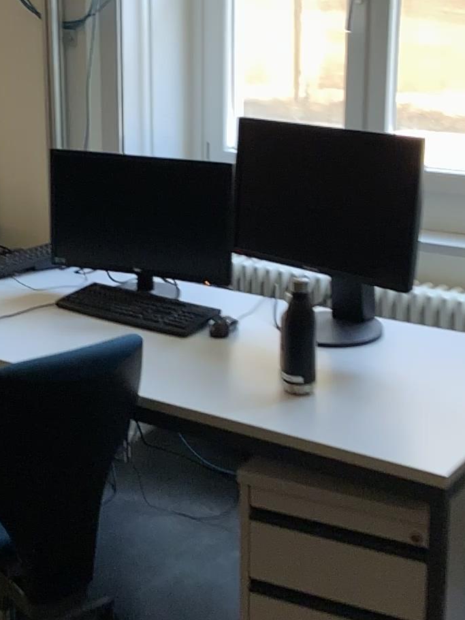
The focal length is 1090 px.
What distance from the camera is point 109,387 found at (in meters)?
2.17

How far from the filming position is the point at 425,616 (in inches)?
86.6

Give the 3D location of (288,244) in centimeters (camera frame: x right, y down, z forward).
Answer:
(14, -17, 274)

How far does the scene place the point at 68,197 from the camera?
307 centimetres

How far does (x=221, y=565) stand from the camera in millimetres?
3057

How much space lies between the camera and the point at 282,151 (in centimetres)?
269

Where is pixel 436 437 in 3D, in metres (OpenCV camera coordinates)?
(0.40, 0.25, 2.16)

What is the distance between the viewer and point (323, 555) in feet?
7.38

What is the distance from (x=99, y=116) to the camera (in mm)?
3485

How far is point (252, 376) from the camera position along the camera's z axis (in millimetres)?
2436

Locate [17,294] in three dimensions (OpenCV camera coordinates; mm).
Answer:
(-600, -42, 3022)

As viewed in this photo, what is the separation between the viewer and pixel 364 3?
338 cm
